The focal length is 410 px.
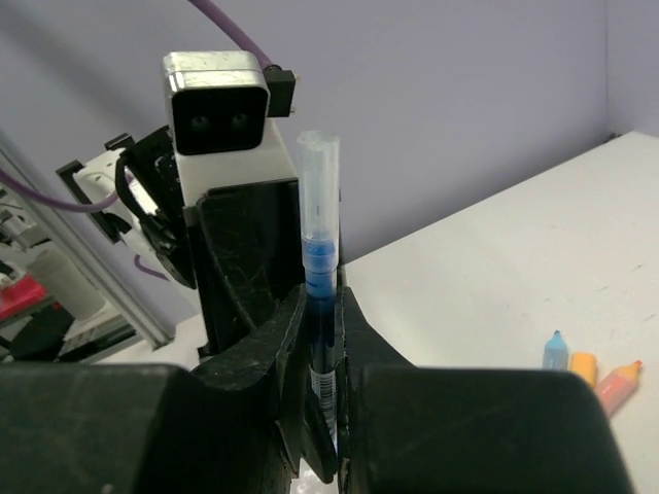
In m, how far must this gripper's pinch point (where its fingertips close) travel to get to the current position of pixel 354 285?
0.575

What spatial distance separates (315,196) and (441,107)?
68.6 centimetres

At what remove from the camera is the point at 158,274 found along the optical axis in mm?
747

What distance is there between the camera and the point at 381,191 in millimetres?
776

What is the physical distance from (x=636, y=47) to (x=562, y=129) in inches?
6.72

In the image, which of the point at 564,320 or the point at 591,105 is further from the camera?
the point at 591,105

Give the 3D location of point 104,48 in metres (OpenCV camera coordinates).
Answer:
(-0.332, -0.277, 0.567)

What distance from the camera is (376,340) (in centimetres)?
9.4

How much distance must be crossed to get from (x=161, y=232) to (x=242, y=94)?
15.2 centimetres

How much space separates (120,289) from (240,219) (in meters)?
0.656

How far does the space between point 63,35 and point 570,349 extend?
0.772 metres

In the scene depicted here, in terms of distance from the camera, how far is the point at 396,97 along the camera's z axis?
0.699 meters

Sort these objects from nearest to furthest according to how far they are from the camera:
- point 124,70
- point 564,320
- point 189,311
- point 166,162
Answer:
point 166,162 < point 564,320 < point 124,70 < point 189,311

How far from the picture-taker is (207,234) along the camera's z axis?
175mm

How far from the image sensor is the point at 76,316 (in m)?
0.998

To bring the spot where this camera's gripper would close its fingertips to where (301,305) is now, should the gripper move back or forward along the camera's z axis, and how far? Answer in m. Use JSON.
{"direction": "back", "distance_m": 0.024}

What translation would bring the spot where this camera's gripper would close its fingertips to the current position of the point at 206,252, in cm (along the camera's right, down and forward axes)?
(-5.4, -1.5, 3.5)

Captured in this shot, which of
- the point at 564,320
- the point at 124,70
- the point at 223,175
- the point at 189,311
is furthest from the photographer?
the point at 189,311

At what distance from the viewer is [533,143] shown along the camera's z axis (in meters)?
0.807

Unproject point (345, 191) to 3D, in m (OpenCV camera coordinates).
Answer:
(0.013, -0.097, 0.759)

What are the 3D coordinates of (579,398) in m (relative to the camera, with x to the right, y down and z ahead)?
(0.020, 0.013, 0.033)

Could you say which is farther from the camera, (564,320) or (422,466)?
(564,320)

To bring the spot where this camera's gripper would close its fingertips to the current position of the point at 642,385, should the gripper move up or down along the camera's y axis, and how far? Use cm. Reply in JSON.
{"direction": "down", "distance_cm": 12.5}

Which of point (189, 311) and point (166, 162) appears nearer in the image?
point (166, 162)

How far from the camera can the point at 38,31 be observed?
541mm

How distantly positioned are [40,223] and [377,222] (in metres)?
0.577

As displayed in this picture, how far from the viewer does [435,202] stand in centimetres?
81.3
